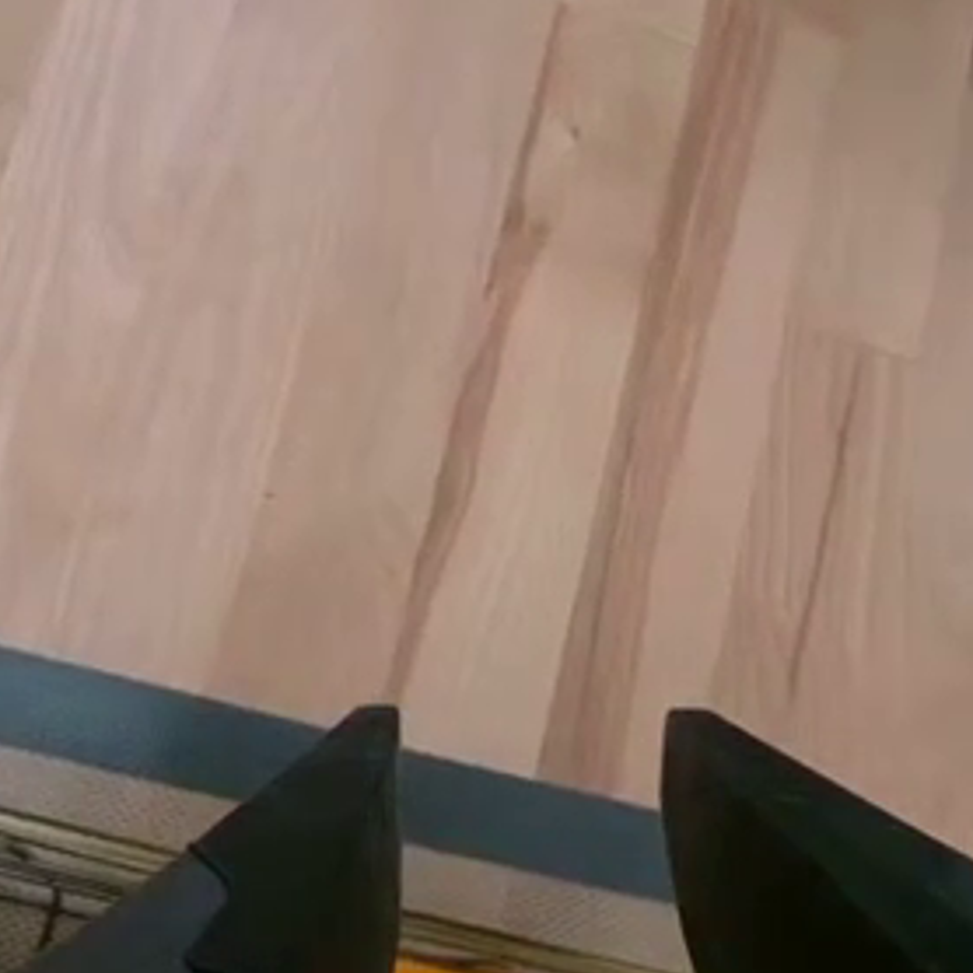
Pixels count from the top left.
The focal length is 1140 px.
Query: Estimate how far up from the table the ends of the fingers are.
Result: 20.6 cm
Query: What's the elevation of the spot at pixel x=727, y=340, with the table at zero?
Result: 0.0 cm
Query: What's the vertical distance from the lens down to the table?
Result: 31.3 cm
